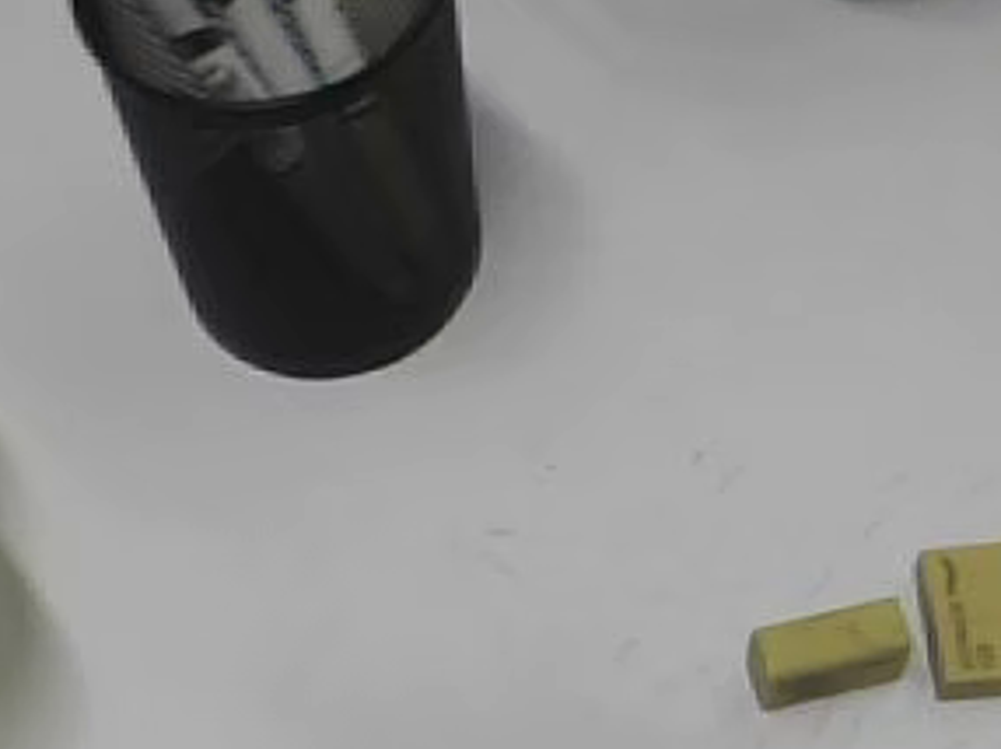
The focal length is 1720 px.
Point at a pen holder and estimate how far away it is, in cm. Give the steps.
Pixel: (320, 215)
Endpoints: (149, 182), (460, 56)
Span in pixels = sqrt((460 - 149)^2 + (182 - 56)^2) = 336 px
Actual span ≈ 7.4 cm
Depth = focal length * actual span / span in pixels = 1720 * 7.4 / 336 = 37.9 cm
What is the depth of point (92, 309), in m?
0.445
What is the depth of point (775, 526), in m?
0.399
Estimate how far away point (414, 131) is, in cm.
37.1
